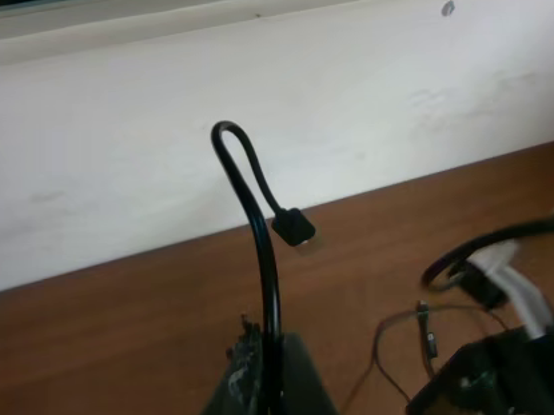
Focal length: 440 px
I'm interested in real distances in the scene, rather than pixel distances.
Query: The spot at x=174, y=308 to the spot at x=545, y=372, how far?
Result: 493 millimeters.
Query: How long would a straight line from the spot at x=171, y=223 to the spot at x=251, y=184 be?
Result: 137 millimeters.
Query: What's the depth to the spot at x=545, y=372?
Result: 268 millimeters.
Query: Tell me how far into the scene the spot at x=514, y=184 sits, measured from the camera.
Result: 781 millimeters.
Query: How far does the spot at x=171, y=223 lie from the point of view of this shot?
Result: 668 millimeters.
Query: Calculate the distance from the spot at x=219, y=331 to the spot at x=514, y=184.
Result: 581 millimeters.
